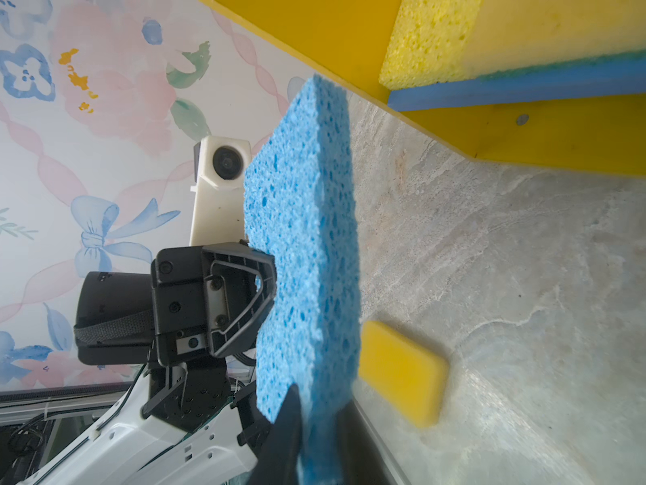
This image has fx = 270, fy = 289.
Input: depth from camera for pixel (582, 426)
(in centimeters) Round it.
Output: The estimated depth of pixel (582, 426) from the camera is 20 cm.
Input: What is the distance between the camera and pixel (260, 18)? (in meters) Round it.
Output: From the lens, pixel (260, 18) is about 0.16 m away.
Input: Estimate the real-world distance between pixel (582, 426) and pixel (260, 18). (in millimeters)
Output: distance from pixel (582, 426) to pixel (260, 18) is roughly 336 mm
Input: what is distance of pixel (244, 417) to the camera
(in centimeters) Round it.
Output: Along the camera's viewing axis, pixel (244, 417) is 34 cm out.
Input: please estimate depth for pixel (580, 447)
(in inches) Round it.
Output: The z-distance from the camera to pixel (580, 447) is 8 in.
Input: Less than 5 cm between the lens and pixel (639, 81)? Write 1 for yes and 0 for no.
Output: 0
